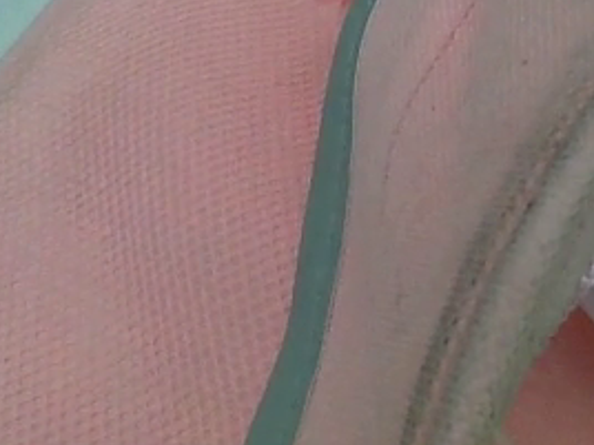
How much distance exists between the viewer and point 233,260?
5.81 inches

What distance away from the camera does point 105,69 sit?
0.537ft

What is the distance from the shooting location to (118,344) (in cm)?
14.5

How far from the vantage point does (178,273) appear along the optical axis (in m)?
0.148

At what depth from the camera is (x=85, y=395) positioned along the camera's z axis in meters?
0.142

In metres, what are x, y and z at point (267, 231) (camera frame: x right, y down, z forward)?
(-0.005, 0.001, 0.148)

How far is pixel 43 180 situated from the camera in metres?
0.158

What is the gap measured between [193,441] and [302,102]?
0.199ft

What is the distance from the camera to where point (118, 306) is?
0.148m

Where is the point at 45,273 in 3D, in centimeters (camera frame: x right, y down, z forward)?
(-4.1, 0.8, 15.1)

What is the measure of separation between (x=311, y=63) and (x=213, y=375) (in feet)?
0.191

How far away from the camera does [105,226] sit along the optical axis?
0.153 metres

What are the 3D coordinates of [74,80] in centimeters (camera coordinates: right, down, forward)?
(-4.0, -2.6, 16.4)

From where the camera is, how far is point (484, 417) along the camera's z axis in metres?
0.071

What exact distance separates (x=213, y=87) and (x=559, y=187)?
0.097 m
